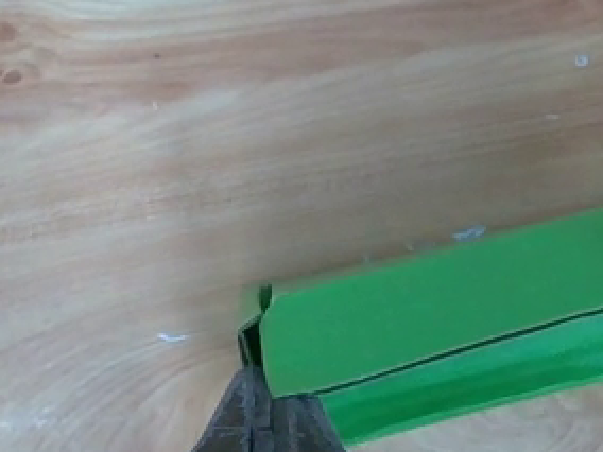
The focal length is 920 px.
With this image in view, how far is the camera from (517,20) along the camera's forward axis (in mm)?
239

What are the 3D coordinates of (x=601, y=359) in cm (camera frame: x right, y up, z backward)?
(4.7, -2.1, -14.5)

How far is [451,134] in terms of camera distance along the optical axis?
23.6 cm

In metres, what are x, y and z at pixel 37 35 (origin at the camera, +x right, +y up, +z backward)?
(-0.065, 0.047, -0.226)

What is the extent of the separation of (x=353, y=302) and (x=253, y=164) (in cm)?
9.0

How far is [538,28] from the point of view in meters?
0.24

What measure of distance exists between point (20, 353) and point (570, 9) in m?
0.16

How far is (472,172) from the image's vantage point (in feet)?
0.77

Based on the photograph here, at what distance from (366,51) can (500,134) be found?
0.04m

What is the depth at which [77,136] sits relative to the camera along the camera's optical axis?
225mm

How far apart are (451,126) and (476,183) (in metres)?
0.02

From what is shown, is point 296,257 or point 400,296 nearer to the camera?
point 400,296

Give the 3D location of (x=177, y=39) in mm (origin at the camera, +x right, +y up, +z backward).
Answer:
(-31, 46, -230)

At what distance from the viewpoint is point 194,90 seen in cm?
22.9

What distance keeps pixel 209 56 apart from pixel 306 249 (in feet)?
0.18

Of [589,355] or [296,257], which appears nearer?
[589,355]

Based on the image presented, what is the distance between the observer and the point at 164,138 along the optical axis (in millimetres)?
228

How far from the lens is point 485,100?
0.778 feet

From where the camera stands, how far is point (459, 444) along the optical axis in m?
0.23

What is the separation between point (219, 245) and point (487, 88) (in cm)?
7.9

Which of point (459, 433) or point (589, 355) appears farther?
point (459, 433)
